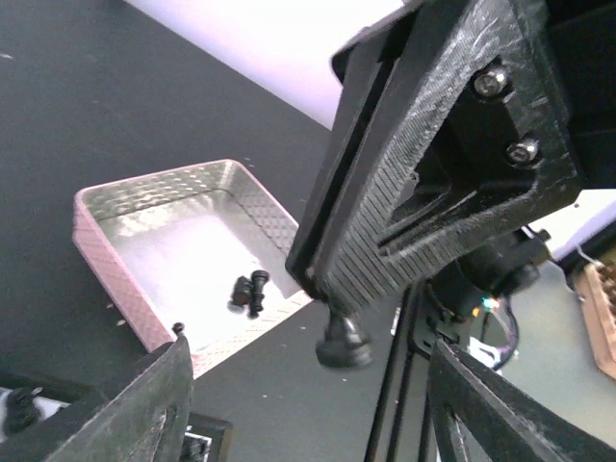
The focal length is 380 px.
I need to know if the spot at pixel <203, 183> is closer than 80 cm to the camera.
Yes.
i need the depth for the spot at pixel <94, 321>
Tell me briefly.
Looks like 28.7 cm.
Pick the nearer of the spot at pixel <337, 313> and the spot at pixel <406, 321>. Tell me briefly.
the spot at pixel <337, 313>
What's the camera depth reading for the spot at pixel <452, 353>? Answer in a sentence.
That's 8.2 cm.
From where the camera is, is the spot at pixel <593, 302> the more distant one compared to the spot at pixel <387, 196>?
Yes.
